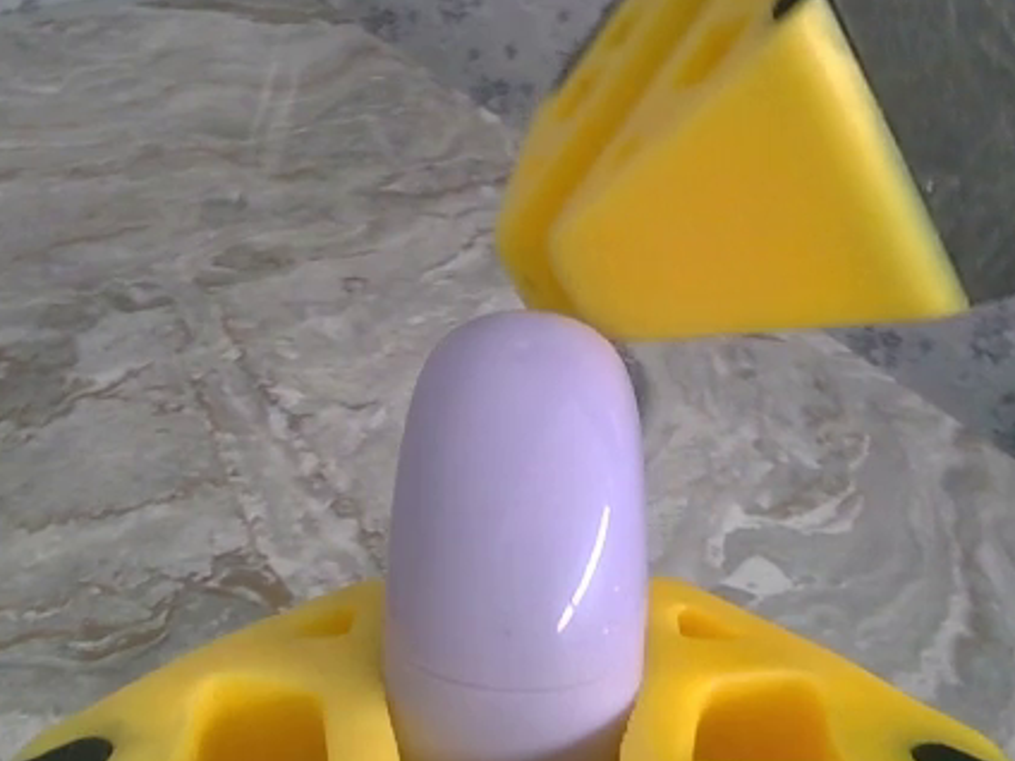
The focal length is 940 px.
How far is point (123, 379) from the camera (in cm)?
37.6
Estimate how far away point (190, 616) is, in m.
0.311
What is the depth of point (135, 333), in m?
0.396
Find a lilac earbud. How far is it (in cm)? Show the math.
Pixel: (515, 589)
Edge pixels: (389, 584), (647, 593)
Apparent span = sqrt((647 - 389)^2 + (593 - 584)^2) = 258 px
Actual span ≈ 1.9 cm
Distance = focal length * actual span / apparent span = 940 * 1.9 / 258 = 6.9 cm
